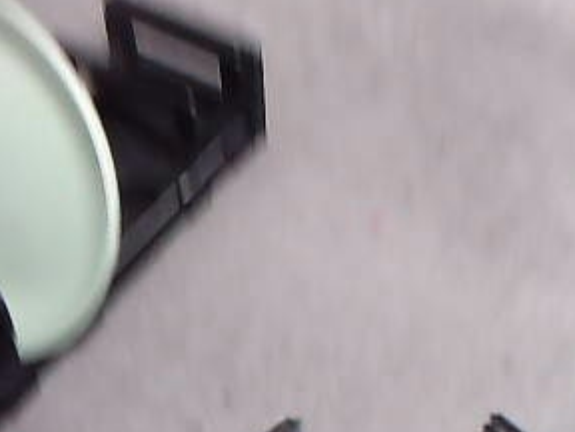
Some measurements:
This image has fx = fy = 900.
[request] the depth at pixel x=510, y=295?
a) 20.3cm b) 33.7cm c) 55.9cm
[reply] c)
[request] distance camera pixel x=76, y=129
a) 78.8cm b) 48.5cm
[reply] b)
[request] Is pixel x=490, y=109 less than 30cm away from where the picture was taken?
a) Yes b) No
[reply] b)
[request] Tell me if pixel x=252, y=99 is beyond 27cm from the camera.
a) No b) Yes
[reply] b)
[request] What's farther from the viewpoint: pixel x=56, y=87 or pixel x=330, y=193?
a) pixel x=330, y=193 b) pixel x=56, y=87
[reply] a)
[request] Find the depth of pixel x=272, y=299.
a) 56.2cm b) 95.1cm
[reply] a)
